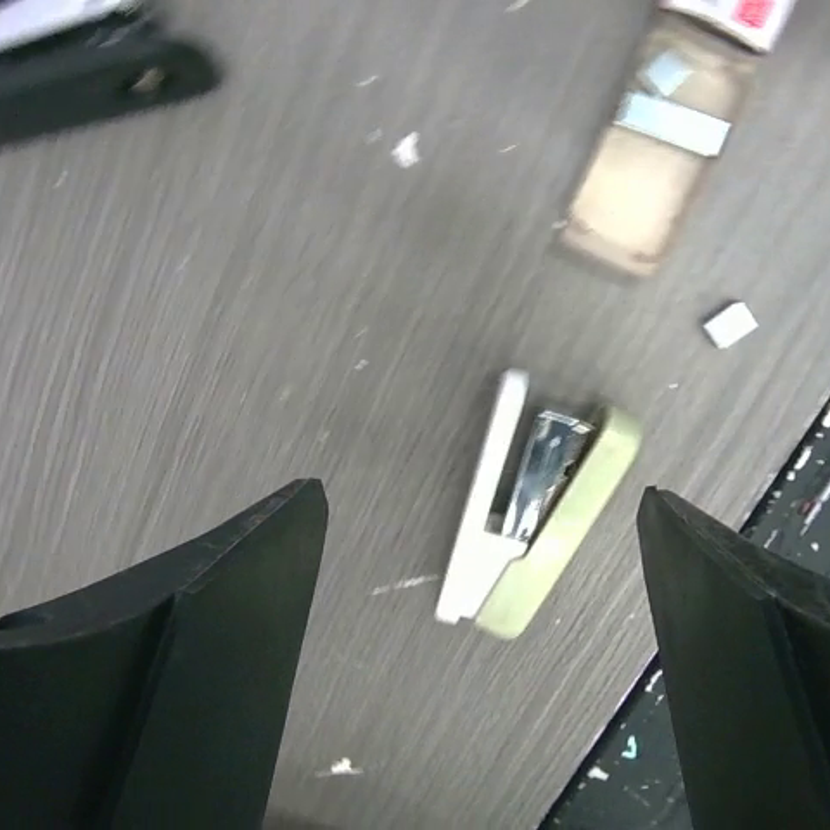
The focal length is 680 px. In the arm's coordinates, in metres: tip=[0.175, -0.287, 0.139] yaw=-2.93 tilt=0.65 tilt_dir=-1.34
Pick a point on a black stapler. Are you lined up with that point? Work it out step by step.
Black stapler: at (26, 68)
Spot straight below the gripper: (487, 387)
Offset right in the image ≈ -0.144 m
Offset up in the image ≈ 0.108 m
Image right, in the arm's axes = (cos(yaw), sin(yaw)) = (cos(-2.93), sin(-2.93)) = (-0.978, -0.210)
Image up, in the arm's axes = (-sin(yaw), cos(yaw)) = (0.210, -0.978)
Move = offset right × image right + offset up × image up = -0.144 × (-0.978, -0.210) + 0.108 × (0.210, -0.978) = (0.164, -0.075) m
Goal = tip + move = (0.175, -0.287) + (0.164, -0.075) = (0.339, -0.362) m
Length of the move = √(0.164² + (-0.075)²) = 0.180 m
Lined up (within 0.02 m)? 0.180 ≥ 0.02, so no
